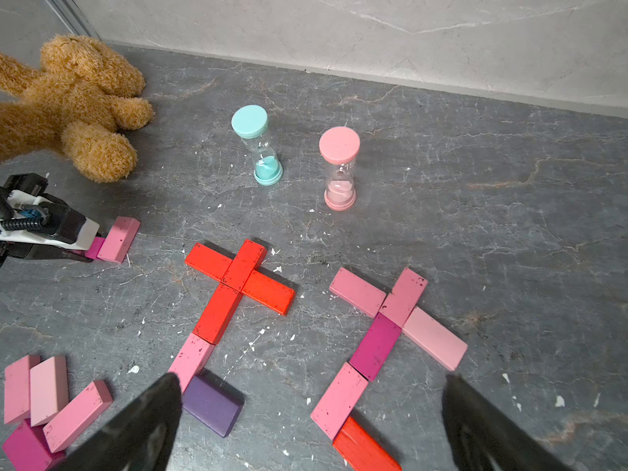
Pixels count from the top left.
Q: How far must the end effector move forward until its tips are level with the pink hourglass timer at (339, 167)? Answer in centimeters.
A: 23.0 centimeters
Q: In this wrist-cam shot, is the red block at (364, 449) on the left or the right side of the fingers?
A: right
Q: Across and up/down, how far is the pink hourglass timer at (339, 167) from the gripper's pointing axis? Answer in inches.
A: right: 1.0 inches, up: 0.8 inches
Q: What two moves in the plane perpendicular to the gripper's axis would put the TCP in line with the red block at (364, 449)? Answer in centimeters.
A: right: 4.4 centimeters, down: 18.7 centimeters
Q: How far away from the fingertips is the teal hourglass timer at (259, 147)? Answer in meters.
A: 0.297 meters
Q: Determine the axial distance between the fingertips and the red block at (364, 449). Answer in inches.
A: 2.9 inches
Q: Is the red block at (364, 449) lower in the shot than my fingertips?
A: yes
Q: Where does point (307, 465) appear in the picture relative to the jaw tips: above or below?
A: below
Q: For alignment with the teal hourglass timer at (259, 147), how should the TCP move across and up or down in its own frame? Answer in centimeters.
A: left: 7.4 centimeters, up: 3.1 centimeters
